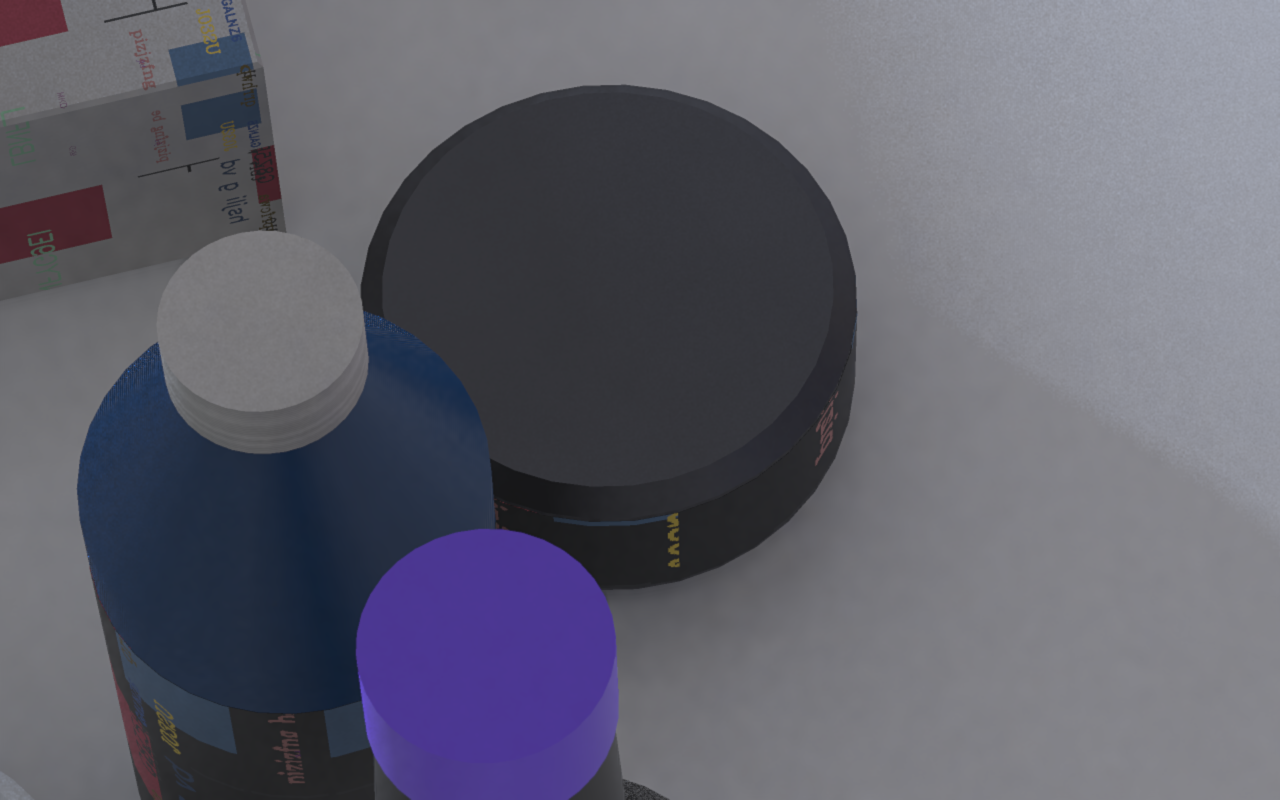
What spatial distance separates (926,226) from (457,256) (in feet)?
0.30

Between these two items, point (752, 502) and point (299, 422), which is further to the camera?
point (752, 502)

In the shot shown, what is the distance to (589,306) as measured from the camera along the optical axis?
1010 mm

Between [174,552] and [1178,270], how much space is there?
23.9cm

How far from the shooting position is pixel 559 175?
1.02 m

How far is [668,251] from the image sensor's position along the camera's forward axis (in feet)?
3.33

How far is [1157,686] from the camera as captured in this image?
1.01 meters

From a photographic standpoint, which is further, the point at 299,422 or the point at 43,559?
the point at 43,559

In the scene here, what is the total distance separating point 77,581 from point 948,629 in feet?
0.49

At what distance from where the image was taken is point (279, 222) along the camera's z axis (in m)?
1.05

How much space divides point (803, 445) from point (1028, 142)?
0.09 metres

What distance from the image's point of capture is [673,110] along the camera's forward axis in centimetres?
102.8

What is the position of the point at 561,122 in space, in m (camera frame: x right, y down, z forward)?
(-0.014, -0.048, 1.027)

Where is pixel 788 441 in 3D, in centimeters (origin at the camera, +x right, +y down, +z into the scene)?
(2.5, 0.7, 100.0)

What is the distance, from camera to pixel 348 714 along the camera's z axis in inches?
35.75

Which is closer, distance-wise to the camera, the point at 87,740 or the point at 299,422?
the point at 299,422

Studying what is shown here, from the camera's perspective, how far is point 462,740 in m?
0.68
